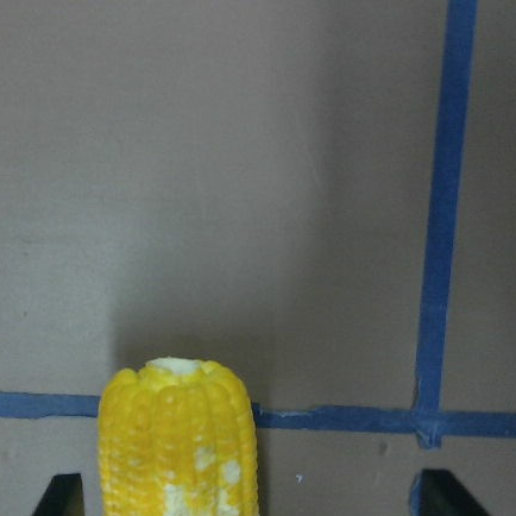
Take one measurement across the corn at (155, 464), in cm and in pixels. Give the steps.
Actual span ≈ 4.9 cm
Edge pixels: (99, 464), (256, 464)
Span in pixels = 256 - 99 = 157 px
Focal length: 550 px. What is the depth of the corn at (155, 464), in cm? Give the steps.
Depth = focal length × actual span / span in pixels = 550 × 4.9 / 157 = 17.2 cm
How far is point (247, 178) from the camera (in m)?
0.193
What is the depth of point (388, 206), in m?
0.193
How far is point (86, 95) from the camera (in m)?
0.189
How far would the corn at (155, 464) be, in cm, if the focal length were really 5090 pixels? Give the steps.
Depth = focal length × actual span / span in pixels = 5090 × 4.9 / 157 = 158.9 cm
